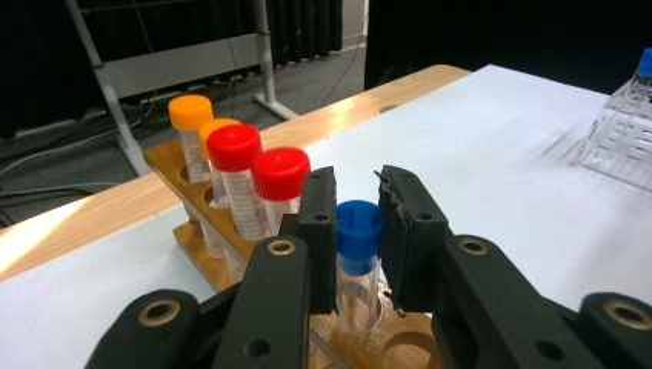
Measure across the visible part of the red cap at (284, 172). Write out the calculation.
Real span: about 1.9 cm
Edges: (254, 179), (309, 168)
Span in the image = sqrt((309 - 254)^2 + (179 - 168)^2) = 56 px
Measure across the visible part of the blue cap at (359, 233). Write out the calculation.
Real span: about 2.0 cm
Edges: (359, 200), (359, 274)
Span in the image = 274 - 200 = 74 px
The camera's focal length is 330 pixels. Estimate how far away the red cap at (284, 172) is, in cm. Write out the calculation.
Depth = focal length * real span / span in the image = 330 * 1.9 / 56 = 11.2 cm
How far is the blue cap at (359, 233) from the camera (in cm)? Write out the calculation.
Depth = focal length * real span / span in the image = 330 * 2.0 / 74 = 8.9 cm
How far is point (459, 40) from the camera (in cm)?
123.5
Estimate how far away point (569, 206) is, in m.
0.298
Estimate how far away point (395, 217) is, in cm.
8.2
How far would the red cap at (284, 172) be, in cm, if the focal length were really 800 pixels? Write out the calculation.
Depth = focal length * real span / span in the image = 800 * 1.9 / 56 = 27.1 cm
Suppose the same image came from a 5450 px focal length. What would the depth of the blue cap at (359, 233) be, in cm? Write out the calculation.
Depth = focal length * real span / span in the image = 5450 * 2.0 / 74 = 147.3 cm
